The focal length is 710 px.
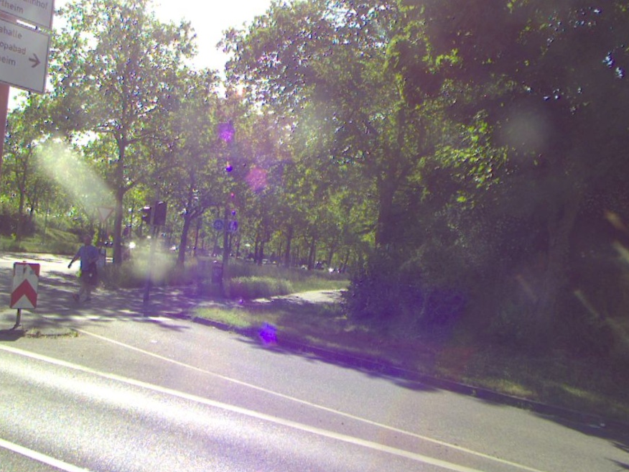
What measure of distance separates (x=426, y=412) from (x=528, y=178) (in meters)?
5.72

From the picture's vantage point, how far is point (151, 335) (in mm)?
13223

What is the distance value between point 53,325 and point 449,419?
7.02 metres

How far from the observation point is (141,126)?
37.4 m

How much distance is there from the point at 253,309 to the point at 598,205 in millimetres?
9744

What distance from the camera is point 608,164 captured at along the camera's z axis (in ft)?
39.1

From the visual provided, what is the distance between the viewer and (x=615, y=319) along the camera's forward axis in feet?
45.5

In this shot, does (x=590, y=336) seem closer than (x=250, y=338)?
Yes

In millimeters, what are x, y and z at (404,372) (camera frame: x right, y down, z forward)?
(1544, 2302, 12547)

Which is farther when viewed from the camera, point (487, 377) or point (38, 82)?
point (38, 82)

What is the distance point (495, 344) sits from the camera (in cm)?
1481

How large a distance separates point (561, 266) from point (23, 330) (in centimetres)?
980

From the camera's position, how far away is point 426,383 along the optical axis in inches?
479

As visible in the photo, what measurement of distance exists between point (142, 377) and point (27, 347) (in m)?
2.16

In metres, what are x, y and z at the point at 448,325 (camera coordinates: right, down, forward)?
(2.88, 1.90, 15.86)

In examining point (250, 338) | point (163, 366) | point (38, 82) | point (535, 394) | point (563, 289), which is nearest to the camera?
point (163, 366)

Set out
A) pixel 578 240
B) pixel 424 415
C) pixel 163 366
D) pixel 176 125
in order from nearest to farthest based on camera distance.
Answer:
pixel 424 415, pixel 163 366, pixel 578 240, pixel 176 125

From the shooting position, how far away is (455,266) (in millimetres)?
16009

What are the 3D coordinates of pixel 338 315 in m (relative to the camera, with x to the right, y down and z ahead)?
(0.69, 2.36, 22.16)

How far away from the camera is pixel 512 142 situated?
42.7 feet

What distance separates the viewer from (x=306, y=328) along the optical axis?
1726 centimetres

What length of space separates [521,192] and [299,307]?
11.7m

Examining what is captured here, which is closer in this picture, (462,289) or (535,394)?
(535,394)
